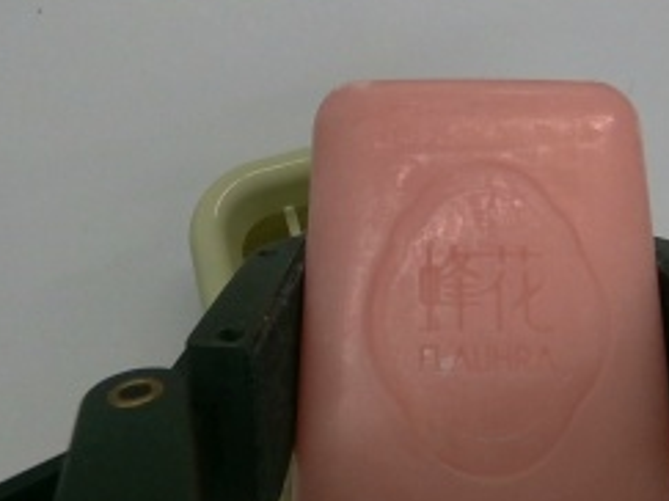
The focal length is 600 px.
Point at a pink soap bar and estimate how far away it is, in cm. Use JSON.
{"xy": [485, 439], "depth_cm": 7.0}
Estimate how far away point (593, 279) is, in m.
0.076
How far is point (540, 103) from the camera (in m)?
0.083
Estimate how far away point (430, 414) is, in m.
0.070
